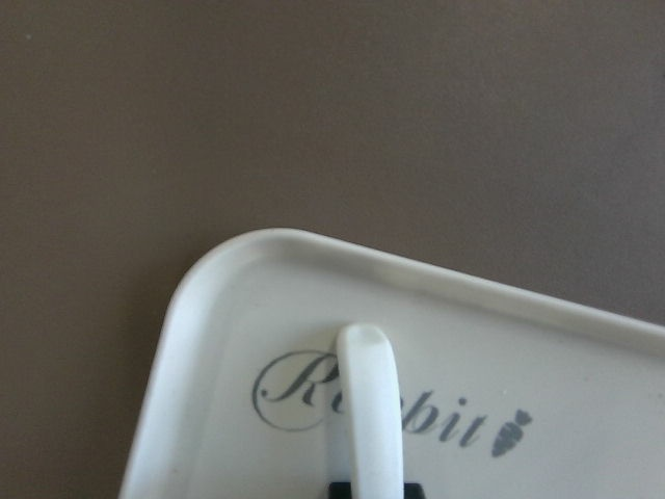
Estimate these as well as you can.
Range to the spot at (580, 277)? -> It's roughly 15.4 centimetres from the lens.
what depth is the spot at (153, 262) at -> Around 15.6 centimetres.
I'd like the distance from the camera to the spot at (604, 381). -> 15.1 centimetres, roughly.
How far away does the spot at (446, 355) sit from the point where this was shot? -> That's 15.2 centimetres.
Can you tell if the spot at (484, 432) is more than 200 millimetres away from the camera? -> no
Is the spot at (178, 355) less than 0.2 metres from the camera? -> yes
